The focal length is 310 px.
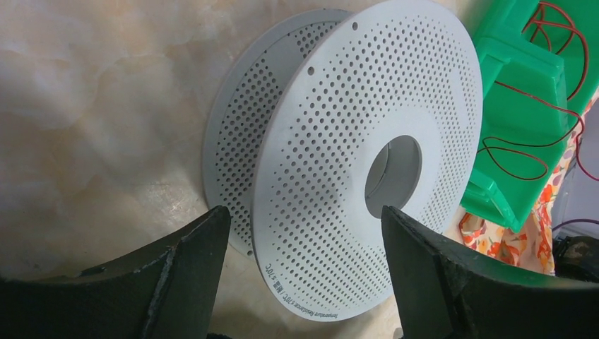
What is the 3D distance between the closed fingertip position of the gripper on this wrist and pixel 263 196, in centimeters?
2.4

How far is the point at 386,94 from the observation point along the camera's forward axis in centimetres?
16.0

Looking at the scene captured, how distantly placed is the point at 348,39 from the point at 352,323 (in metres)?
0.324

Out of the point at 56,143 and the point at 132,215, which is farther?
the point at 132,215

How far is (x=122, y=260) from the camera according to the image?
80mm

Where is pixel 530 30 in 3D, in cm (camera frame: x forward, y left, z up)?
(36.5, -27.3, 16.9)

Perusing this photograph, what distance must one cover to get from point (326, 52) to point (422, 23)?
0.216 feet

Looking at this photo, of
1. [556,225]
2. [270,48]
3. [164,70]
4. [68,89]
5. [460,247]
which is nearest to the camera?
[460,247]

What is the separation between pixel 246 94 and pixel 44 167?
4.17 inches

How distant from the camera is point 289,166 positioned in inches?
5.44

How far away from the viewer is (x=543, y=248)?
47.9cm

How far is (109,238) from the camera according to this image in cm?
16.5

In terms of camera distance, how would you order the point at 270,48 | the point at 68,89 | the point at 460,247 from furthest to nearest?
the point at 270,48 > the point at 68,89 > the point at 460,247

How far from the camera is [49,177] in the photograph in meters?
0.141

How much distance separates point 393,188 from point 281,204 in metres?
0.100

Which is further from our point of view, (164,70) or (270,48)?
(270,48)

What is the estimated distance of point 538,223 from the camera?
0.475m

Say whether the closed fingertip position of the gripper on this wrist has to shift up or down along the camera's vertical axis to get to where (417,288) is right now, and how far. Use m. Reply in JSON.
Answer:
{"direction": "down", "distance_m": 0.019}

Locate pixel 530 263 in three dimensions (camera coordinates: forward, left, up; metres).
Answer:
(0.490, -0.368, -0.152)

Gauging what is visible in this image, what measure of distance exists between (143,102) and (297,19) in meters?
0.104

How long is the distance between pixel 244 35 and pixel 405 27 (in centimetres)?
8.8

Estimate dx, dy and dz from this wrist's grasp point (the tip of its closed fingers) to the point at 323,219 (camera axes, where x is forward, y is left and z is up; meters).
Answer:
(0.012, -0.010, -0.007)

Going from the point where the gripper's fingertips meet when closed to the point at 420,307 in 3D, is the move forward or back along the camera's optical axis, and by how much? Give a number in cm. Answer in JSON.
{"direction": "back", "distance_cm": 5.4}

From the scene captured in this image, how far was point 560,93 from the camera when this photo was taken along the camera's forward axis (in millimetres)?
280

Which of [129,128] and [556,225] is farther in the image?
[556,225]

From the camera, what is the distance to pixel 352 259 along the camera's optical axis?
18.8 cm

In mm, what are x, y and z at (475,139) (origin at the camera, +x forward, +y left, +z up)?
(236, -133, 23)
